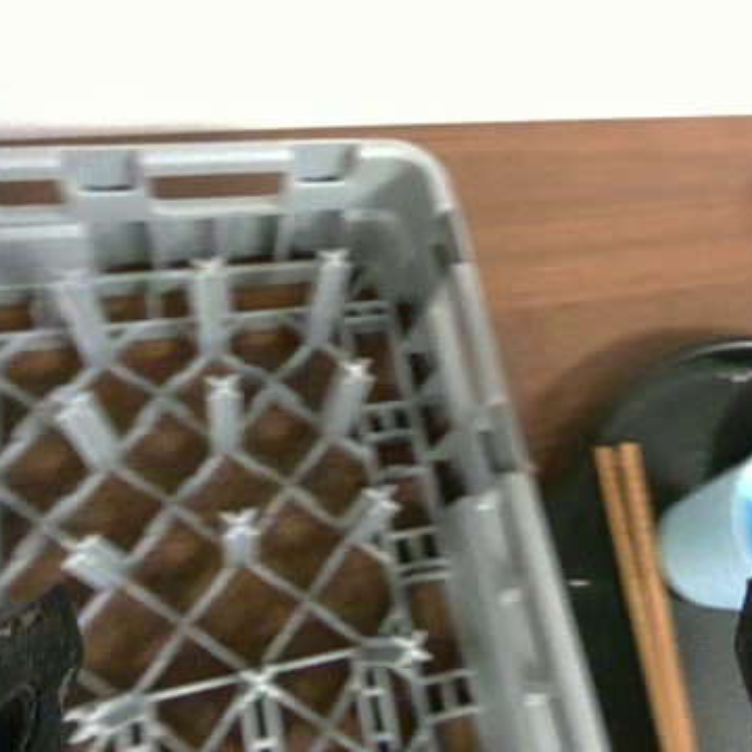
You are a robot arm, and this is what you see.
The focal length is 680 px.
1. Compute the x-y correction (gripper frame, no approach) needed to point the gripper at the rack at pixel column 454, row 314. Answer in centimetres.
Move 1.9 cm to the right and 3.6 cm down.
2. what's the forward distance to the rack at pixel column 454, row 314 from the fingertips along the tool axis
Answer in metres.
0.213 m or so.
